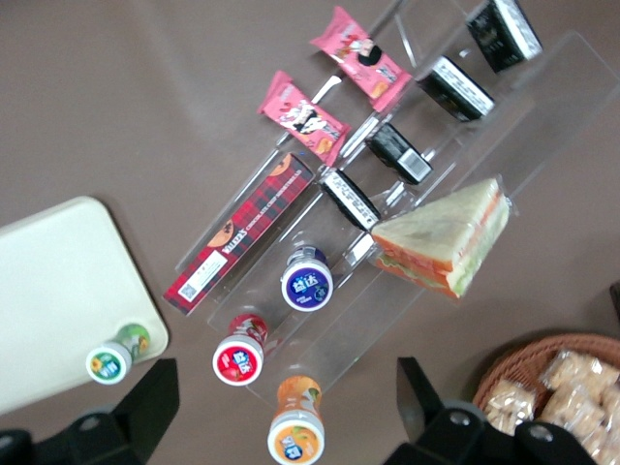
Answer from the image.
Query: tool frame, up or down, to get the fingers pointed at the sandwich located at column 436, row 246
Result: up
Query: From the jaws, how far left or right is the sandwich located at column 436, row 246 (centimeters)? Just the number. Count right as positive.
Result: +11.3
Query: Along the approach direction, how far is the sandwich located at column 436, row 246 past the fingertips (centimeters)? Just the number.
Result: 16.7
